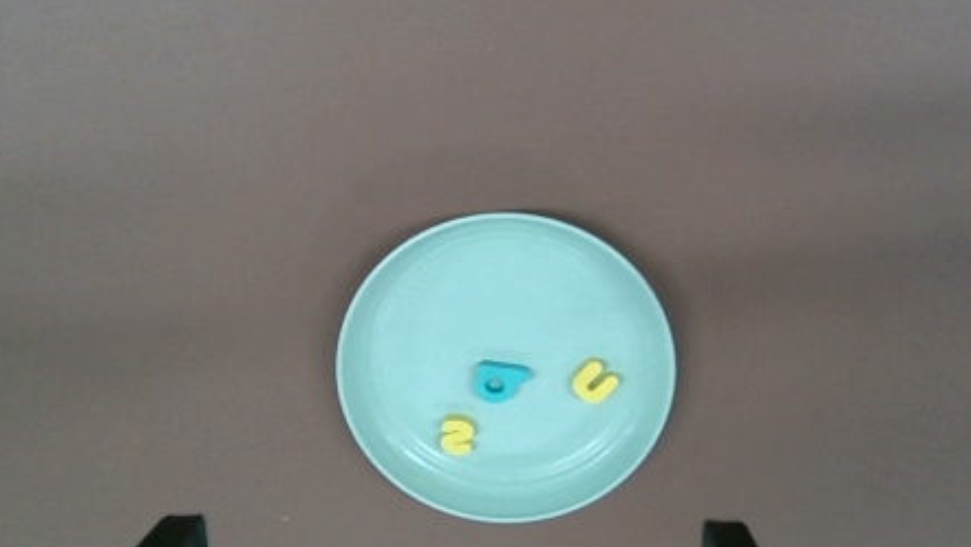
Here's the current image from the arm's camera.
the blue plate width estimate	20 centimetres
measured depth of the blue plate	52 centimetres
